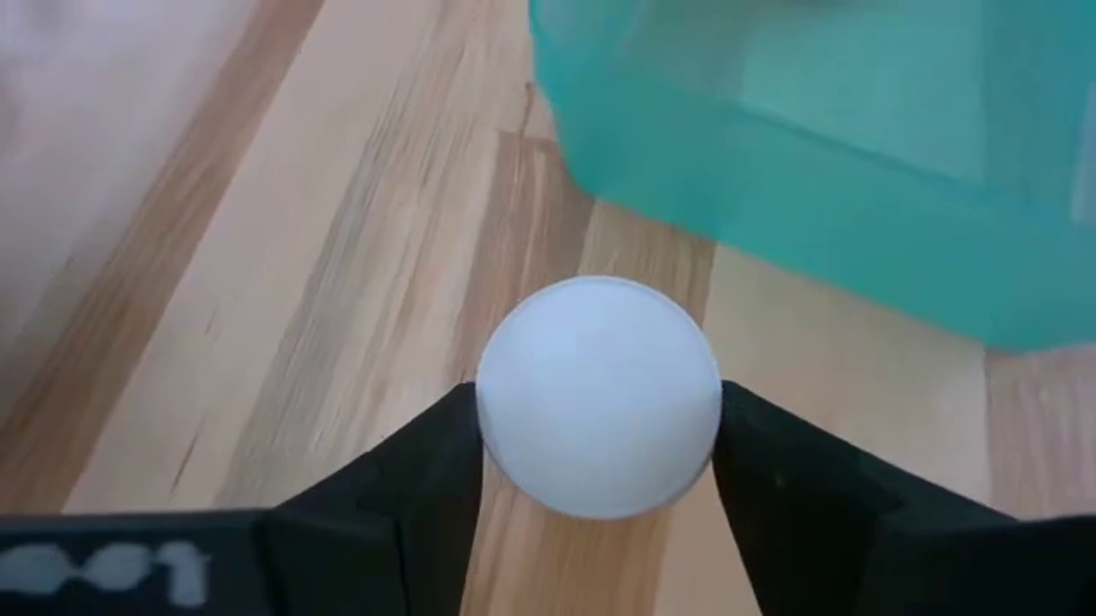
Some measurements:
The span of the white cap from edge to edge is 0.04 meters.
